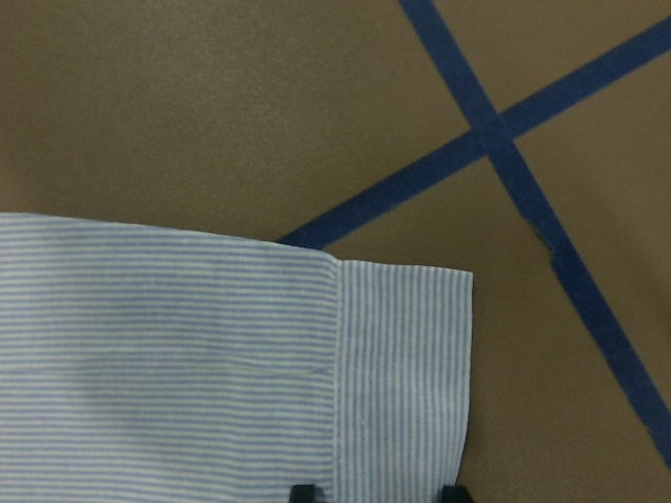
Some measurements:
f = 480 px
Determine whether point column 325, row 201 is located at a distance greater than 7 cm from the camera. Return a boolean.
Answer:
true
Estimate the distance from the camera to point column 121, row 156.
Answer:
16.5 cm
Please report the distance between the lens and point column 222, row 294.
Answer:
15.9 cm
Point column 645, row 367 is how far from point column 325, row 201?
Answer:
11.8 cm
depth of point column 609, row 88
Answer:
16.1 cm
